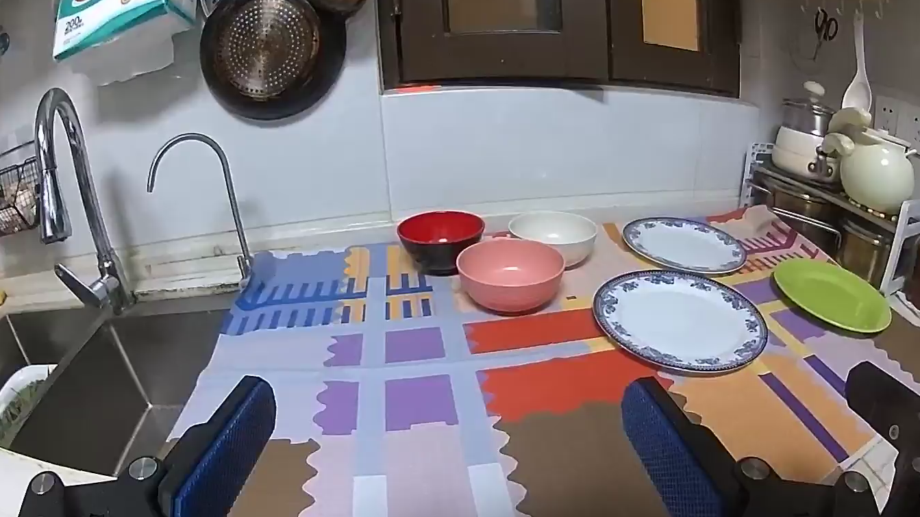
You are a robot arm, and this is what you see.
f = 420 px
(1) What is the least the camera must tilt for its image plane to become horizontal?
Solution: About 65°.
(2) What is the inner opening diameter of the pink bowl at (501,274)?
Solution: About 119 mm.
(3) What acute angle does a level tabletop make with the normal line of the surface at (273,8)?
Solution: About 2°.
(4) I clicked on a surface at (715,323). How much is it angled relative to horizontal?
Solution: About 5°.
